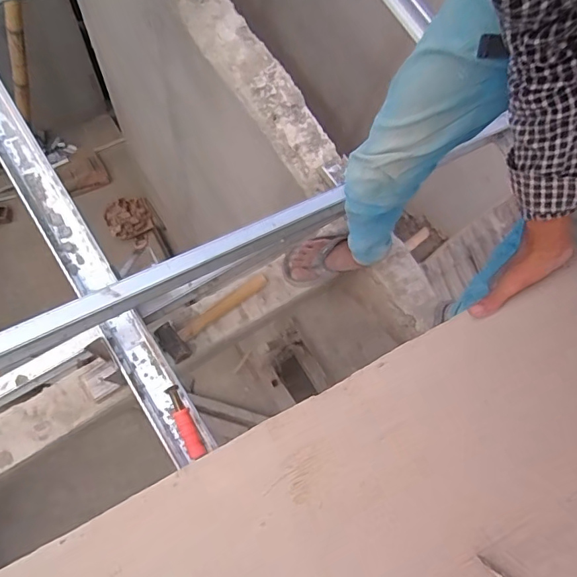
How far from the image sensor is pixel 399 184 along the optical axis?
68.2 centimetres

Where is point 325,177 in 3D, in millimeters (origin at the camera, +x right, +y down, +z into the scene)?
(98, -292, 1217)

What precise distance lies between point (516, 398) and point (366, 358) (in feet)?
3.501

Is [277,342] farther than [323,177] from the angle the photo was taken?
Yes

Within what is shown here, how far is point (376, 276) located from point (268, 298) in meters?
0.279

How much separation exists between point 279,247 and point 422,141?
0.471 metres

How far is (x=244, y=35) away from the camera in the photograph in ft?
4.258

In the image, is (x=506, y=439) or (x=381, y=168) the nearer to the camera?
(x=506, y=439)

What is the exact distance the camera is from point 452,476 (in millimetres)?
351

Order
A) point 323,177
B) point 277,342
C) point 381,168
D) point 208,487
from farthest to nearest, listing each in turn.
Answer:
point 277,342, point 323,177, point 381,168, point 208,487

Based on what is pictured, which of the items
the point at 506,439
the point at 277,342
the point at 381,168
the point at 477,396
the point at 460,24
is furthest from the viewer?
the point at 277,342

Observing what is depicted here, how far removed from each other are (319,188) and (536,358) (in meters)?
0.866

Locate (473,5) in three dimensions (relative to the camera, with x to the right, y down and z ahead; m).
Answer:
(0.207, -0.317, 0.520)

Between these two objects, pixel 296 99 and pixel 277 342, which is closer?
pixel 296 99

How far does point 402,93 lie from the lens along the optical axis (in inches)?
23.58

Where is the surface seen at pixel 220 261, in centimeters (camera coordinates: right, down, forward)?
(-12.8, -5.0, 87.4)

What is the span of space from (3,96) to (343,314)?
1036 millimetres

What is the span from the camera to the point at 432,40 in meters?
0.557

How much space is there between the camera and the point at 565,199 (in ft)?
1.600

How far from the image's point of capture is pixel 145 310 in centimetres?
90.0

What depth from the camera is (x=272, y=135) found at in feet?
4.037

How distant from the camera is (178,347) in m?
1.017

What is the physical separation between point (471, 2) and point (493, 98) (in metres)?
0.111
